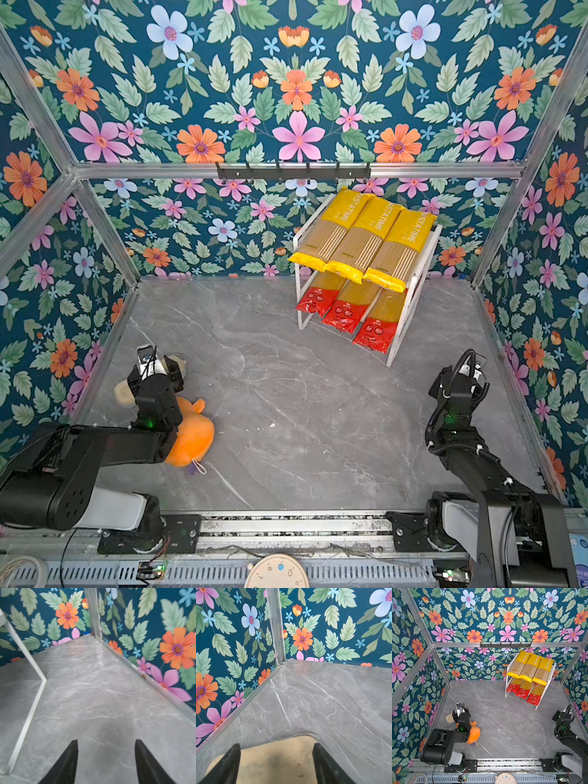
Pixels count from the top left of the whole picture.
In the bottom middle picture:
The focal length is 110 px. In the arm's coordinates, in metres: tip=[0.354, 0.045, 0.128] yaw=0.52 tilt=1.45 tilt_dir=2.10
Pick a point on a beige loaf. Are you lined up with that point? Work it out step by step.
Beige loaf: pixel (274, 761)
Spot straight below the gripper: (283, 781)
Gap right in the image ≈ -0.010 m
Gap up in the image ≈ 0.022 m
Image right, in the arm's axes = (cos(yaw), sin(yaw)) = (cos(0.52), sin(0.52)) = (0.868, 0.497)
Image up, in the arm's axes = (-sin(yaw), cos(yaw)) = (-0.497, 0.868)
Move = gap right · image right + gap up · image up = -0.010 · (0.868, 0.497) + 0.022 · (-0.497, 0.868) = (-0.020, 0.014) m
Goal = tip + move = (0.354, 0.045) + (-0.020, 0.014) = (0.334, 0.059) m
Length of the move = √((-0.020)² + 0.014²) = 0.024 m
Lined up (within 0.02 m)? 0.024 ≥ 0.02, so no
